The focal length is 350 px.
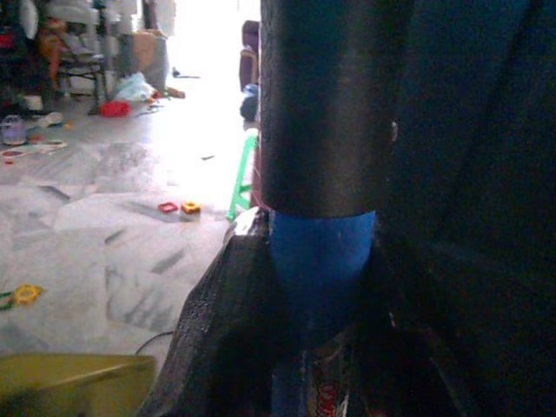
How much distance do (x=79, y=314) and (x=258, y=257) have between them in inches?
45.34

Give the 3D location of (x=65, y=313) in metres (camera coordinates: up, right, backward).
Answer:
(-0.314, -0.617, -1.020)

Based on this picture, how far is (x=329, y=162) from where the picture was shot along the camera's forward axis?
59 mm

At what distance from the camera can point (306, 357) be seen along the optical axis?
0.077m

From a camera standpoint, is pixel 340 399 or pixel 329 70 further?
pixel 340 399

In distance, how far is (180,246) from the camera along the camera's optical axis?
1351 mm

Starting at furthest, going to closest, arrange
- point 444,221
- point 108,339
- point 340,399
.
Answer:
point 108,339 → point 444,221 → point 340,399

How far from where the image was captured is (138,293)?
112.0cm

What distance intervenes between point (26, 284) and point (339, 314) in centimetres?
131.8

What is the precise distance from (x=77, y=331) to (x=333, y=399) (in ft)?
3.593

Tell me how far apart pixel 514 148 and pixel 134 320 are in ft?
3.317

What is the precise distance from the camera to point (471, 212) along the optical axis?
45.8 centimetres

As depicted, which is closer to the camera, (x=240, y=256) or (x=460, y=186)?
(x=240, y=256)

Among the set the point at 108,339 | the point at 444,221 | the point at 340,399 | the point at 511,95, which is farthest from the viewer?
the point at 108,339

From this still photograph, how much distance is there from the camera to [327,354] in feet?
0.252

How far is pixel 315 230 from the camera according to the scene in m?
0.063

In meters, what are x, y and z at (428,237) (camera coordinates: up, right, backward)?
(-0.046, 0.210, -0.497)

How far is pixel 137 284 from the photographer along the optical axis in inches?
45.41

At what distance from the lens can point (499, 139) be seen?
1.357 ft

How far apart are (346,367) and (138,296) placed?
3.774ft

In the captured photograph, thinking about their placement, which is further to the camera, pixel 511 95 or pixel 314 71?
pixel 511 95

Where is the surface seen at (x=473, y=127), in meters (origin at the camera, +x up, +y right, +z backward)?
(0.092, 0.231, -0.422)

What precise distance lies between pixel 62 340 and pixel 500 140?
1082 millimetres
